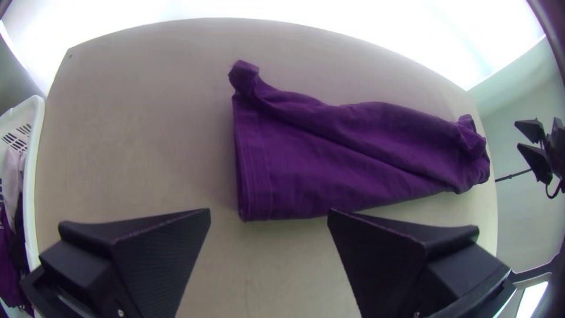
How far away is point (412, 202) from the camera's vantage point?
0.784 ft

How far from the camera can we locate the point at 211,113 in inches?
8.02

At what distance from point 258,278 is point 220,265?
39 mm

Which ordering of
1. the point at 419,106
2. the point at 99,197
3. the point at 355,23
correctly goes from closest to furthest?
the point at 99,197 → the point at 419,106 → the point at 355,23

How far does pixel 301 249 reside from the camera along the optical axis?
0.190 m

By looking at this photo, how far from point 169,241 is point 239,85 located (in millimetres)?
146

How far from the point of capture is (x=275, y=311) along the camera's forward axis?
0.167 meters

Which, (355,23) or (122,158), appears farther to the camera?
(355,23)

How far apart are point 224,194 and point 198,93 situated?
0.372 ft

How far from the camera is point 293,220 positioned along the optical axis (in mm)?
196

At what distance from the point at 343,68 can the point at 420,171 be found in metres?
0.183

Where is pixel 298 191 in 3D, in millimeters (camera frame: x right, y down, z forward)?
(24, 22, 159)

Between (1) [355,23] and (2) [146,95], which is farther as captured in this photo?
(1) [355,23]

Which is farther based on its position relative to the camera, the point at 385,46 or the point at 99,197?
the point at 385,46

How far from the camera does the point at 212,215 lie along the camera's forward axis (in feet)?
0.591

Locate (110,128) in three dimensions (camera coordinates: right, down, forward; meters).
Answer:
(-0.174, -0.038, 0.173)

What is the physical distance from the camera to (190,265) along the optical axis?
8.2 centimetres

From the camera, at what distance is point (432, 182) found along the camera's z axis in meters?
0.223

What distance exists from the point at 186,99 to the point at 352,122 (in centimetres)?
17.6

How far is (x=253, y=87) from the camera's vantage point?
0.577 ft

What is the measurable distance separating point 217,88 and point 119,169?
0.456 ft

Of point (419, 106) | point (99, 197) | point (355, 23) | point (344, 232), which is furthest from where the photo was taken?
point (355, 23)

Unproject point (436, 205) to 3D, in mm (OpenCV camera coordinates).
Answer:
(289, 73, 255)
